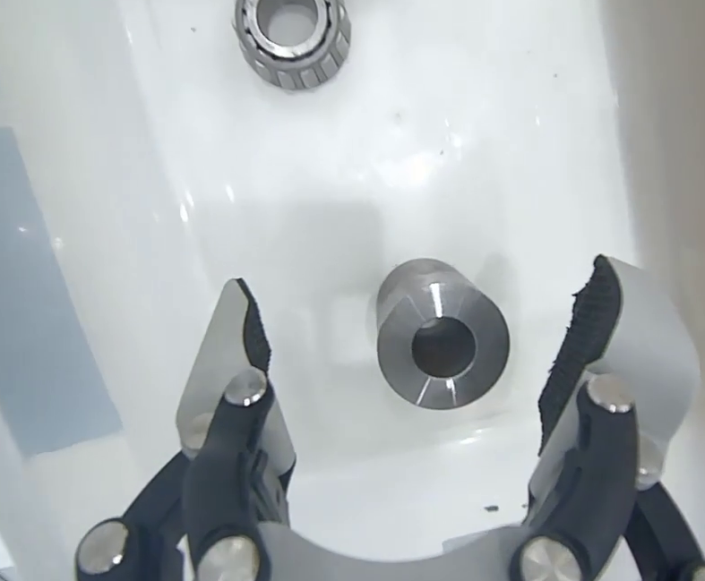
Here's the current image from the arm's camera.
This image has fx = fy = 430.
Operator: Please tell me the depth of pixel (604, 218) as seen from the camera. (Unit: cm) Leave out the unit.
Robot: 15.2
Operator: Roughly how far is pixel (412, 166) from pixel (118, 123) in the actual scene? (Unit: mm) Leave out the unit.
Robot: 106
